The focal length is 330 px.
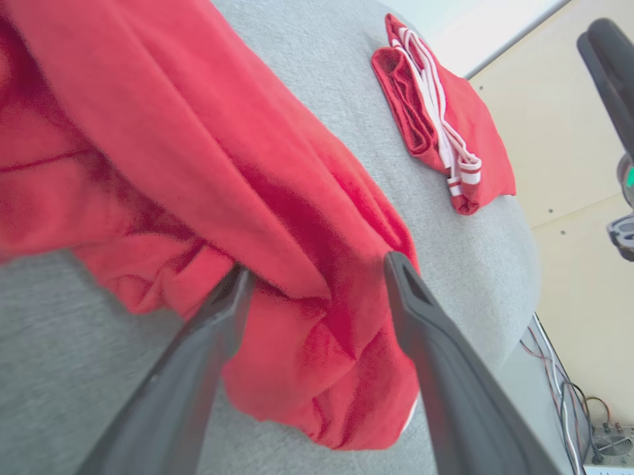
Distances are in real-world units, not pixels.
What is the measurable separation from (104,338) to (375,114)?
9.00 inches

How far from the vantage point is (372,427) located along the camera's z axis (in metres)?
0.13

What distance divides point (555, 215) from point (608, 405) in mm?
738

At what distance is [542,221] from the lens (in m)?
1.08

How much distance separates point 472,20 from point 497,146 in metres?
0.71

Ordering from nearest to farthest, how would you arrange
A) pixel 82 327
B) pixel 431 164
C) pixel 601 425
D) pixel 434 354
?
1. pixel 434 354
2. pixel 82 327
3. pixel 431 164
4. pixel 601 425

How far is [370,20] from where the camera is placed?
13.26 inches

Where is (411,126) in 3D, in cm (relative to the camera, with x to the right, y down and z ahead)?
(7.8, -9.2, 26.4)

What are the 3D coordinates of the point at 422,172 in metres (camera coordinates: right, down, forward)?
(0.087, -0.054, 0.266)

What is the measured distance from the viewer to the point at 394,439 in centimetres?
13.5

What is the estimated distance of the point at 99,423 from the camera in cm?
9.2

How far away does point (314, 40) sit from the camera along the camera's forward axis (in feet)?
0.80

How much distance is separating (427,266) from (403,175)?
0.230 ft

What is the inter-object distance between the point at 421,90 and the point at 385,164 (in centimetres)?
9.7

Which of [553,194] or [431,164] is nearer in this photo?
[431,164]

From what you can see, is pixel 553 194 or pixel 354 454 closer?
pixel 354 454

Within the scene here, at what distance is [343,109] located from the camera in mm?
224

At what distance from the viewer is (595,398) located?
45.27 inches

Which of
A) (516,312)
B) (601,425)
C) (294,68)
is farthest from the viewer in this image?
(601,425)

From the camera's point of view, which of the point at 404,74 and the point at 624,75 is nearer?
the point at 624,75

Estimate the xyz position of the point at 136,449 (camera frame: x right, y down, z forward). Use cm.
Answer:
(-3.0, 3.5, 5.3)

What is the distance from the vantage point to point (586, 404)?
3.855 ft

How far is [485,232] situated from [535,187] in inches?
37.15
